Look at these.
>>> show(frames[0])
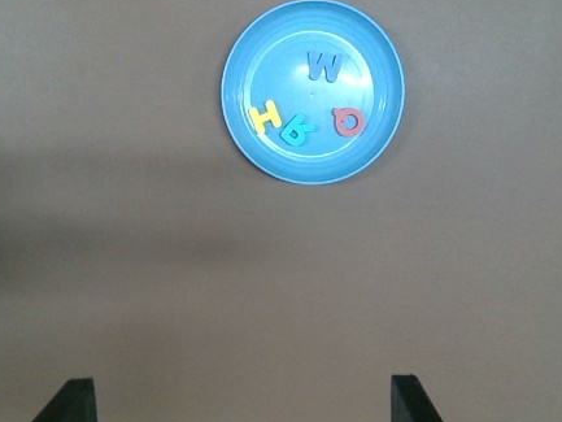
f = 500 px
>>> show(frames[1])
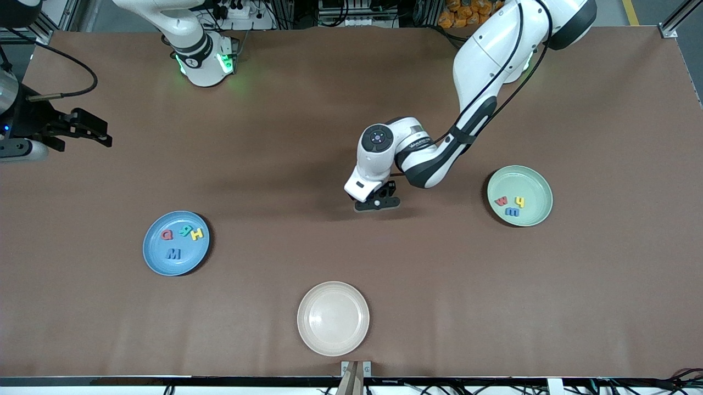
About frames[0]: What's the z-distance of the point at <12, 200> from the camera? Approximately 60.2 cm.
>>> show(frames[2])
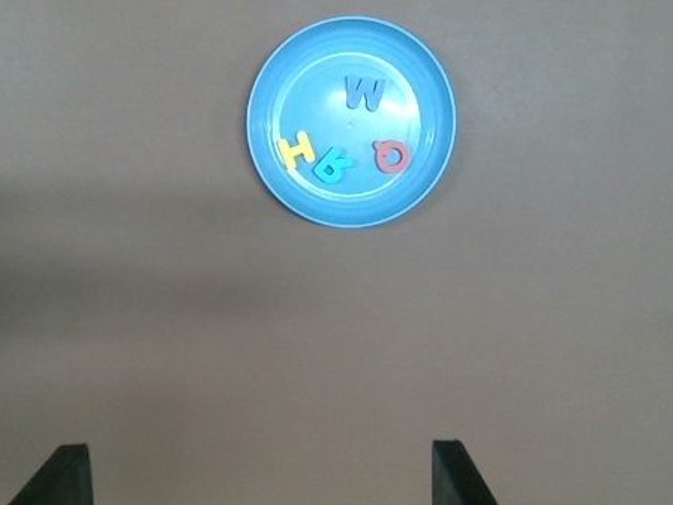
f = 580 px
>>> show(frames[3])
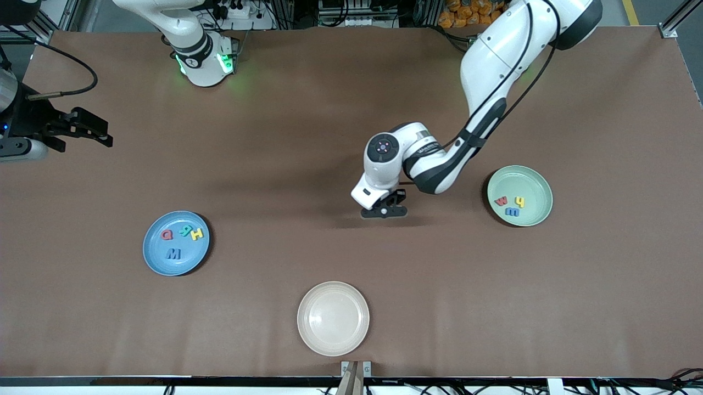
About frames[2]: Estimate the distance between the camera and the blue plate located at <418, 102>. Approximately 56.3 cm.
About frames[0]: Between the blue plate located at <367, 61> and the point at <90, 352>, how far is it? Approximately 49.3 cm.
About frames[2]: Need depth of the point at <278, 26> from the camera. Approximately 55.3 cm.
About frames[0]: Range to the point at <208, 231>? Approximately 60.2 cm.
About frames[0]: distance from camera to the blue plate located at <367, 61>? Approximately 54.8 cm.
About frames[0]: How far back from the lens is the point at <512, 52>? Approximately 54.8 cm.
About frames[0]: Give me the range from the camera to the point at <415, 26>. Approximately 54.6 cm.
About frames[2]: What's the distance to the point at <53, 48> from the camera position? Approximately 55.3 cm.
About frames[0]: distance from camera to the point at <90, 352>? Approximately 64.2 cm.
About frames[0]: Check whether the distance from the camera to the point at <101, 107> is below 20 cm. No.
